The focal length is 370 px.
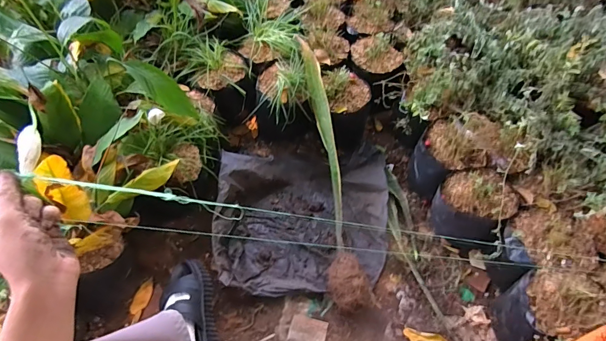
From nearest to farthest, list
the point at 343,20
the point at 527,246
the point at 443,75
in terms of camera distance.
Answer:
1. the point at 527,246
2. the point at 443,75
3. the point at 343,20

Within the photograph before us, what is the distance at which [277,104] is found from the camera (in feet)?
3.00

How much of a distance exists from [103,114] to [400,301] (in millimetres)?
762

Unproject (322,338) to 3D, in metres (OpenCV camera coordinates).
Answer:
(0.041, 0.353, 0.776)

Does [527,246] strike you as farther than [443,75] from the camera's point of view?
No

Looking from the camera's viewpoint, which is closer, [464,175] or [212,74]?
[464,175]

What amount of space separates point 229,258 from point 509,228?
602mm

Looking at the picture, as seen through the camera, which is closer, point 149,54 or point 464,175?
point 464,175

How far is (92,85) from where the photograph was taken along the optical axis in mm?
764

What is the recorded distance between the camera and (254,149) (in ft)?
3.40

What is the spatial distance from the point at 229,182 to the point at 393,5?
773mm

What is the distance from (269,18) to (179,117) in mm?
427

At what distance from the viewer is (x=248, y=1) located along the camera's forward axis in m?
1.05

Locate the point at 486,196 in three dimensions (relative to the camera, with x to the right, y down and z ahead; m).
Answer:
(0.393, 0.055, 0.790)

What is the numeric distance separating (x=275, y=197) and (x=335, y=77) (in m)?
0.34

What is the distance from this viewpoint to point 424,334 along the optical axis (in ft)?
2.54

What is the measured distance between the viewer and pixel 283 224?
0.93 meters

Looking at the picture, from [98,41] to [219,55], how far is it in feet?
0.92

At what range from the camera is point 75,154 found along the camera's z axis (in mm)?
759

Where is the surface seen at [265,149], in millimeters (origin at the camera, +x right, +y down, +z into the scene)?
(-105, -58, 1040)

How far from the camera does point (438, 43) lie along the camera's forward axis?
906 mm

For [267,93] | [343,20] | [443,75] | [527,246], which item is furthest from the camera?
[343,20]

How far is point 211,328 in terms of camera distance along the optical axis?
740 millimetres
